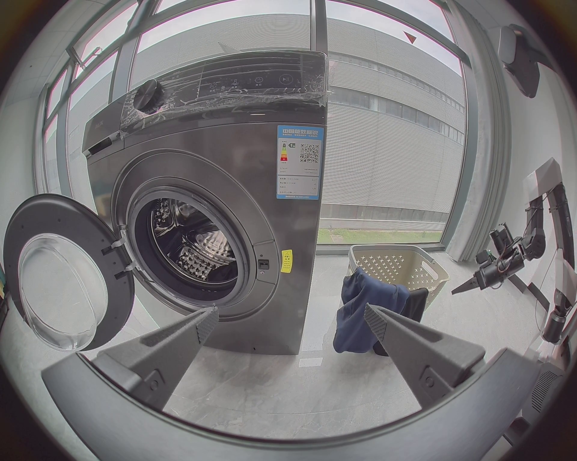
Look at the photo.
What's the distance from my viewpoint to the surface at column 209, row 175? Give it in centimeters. Its depth is about 23 cm.
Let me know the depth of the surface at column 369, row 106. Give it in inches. The camera is 30 in from the surface at column 369, row 106.
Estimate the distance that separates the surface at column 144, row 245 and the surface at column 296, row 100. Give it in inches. Somewhere around 19 in.
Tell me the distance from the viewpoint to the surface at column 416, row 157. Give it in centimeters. It's roughly 90 cm from the lens.
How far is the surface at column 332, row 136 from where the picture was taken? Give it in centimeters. Close to 86 cm.
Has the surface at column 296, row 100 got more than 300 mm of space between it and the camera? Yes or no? no
